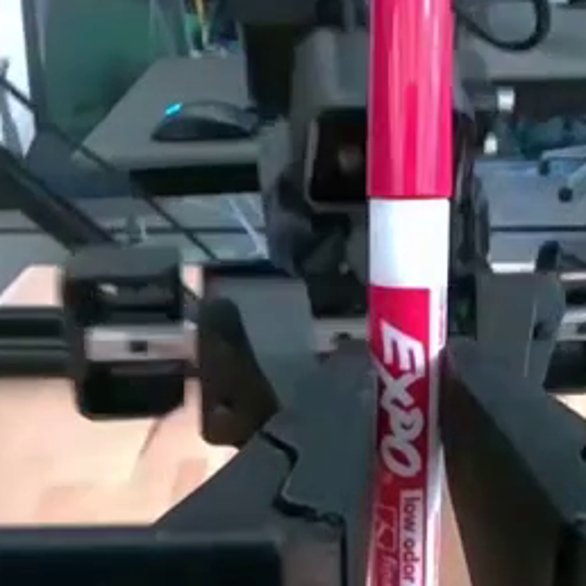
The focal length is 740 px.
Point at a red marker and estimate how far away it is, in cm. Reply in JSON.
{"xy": [403, 128], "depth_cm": 9.6}
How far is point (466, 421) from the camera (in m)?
0.087
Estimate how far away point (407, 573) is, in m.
0.101
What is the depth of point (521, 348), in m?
0.211
